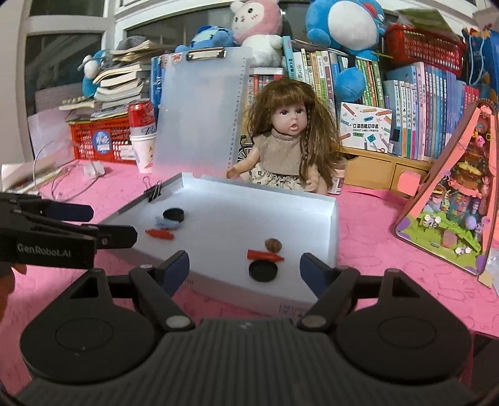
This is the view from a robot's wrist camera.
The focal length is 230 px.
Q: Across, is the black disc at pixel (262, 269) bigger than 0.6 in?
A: yes
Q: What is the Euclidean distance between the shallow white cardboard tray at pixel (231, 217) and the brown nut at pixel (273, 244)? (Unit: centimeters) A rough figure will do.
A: approx. 10 cm
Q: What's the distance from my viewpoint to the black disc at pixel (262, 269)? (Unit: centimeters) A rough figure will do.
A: approx. 26 cm
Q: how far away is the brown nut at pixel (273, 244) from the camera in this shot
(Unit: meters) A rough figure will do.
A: approx. 0.29 m
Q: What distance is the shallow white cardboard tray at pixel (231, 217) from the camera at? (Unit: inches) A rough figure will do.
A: approx. 14 in
